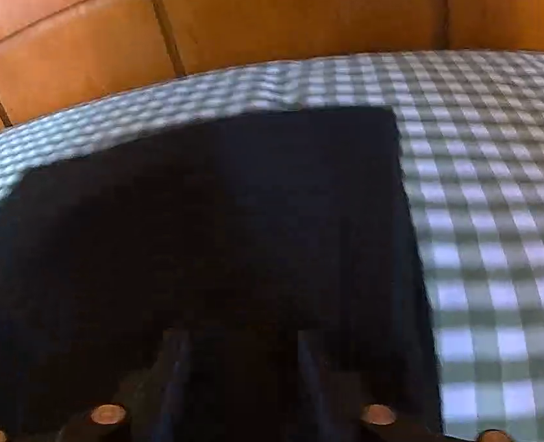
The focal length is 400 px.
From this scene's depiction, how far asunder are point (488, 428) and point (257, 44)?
1.754 ft

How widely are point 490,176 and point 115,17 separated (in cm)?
53.3

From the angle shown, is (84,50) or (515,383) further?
(84,50)

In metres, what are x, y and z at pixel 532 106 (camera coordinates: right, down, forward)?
(0.270, -0.118, 0.337)

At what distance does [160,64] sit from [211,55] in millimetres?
82

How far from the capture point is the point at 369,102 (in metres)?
0.382

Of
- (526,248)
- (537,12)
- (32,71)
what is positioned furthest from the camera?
(32,71)

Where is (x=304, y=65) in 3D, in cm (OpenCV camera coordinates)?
(4.3, -19.6, 47.8)

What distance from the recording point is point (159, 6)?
0.498 m

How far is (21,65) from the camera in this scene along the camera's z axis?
55.3cm

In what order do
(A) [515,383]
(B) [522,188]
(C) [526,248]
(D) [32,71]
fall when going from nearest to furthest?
(A) [515,383], (C) [526,248], (B) [522,188], (D) [32,71]

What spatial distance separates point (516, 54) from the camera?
43.2 centimetres

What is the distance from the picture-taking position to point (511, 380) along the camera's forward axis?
0.153 m

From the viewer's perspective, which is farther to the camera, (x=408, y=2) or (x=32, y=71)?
(x=32, y=71)

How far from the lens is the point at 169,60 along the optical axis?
555 mm

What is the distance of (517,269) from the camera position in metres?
0.203

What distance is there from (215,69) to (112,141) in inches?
8.39

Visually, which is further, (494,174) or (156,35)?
(156,35)

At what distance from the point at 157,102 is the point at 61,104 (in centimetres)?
25.5

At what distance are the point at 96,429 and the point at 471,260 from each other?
21.5 cm

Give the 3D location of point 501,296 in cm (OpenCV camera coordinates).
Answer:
(12.7, 4.1, 19.1)

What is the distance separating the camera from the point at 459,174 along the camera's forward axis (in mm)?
276

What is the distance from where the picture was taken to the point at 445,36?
0.497 metres
